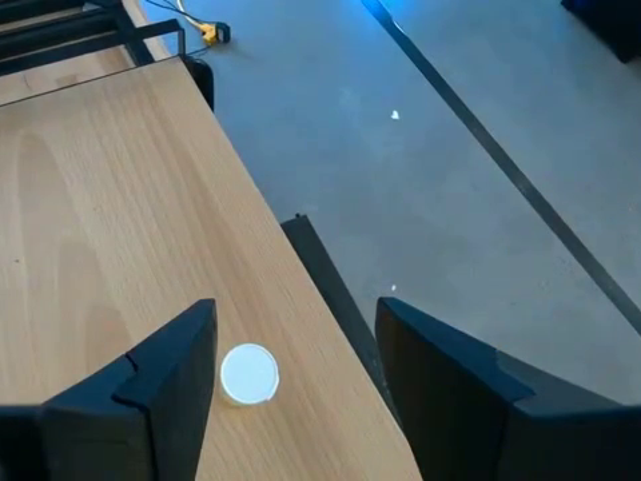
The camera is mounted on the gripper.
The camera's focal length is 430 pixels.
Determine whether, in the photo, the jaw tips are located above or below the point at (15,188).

Below

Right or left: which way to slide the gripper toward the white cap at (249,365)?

Left

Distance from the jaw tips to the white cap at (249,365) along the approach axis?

6.6 cm

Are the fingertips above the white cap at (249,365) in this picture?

Yes

